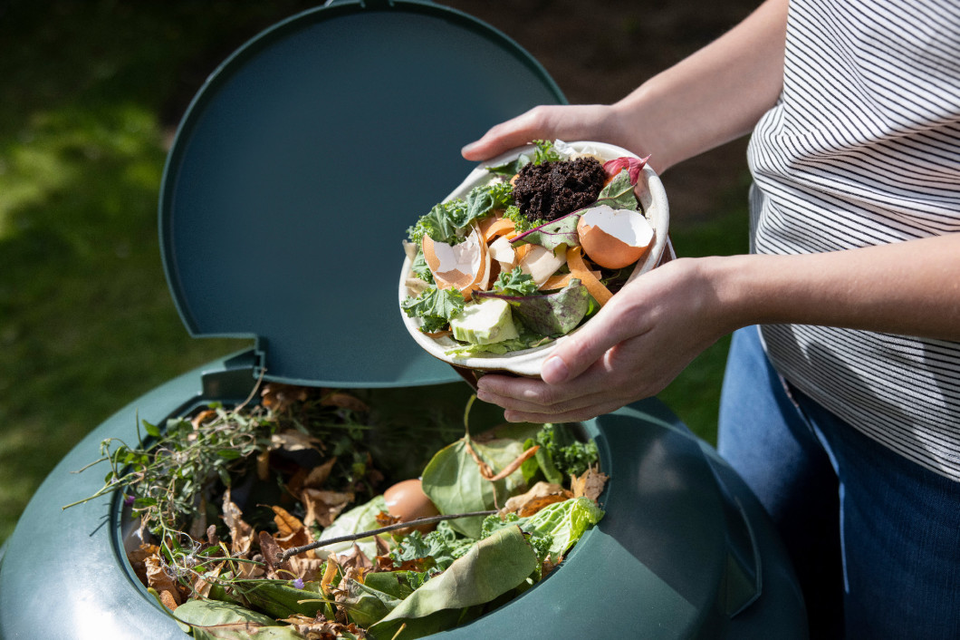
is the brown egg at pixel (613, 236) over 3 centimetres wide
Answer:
Yes.
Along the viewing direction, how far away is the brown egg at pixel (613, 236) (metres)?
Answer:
Approx. 0.626 metres.
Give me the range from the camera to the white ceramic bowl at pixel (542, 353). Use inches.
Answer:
Approx. 24.3 inches.
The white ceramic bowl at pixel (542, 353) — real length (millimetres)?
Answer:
Approx. 172 millimetres.
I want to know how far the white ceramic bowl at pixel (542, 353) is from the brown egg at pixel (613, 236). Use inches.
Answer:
Approx. 3.2 inches.
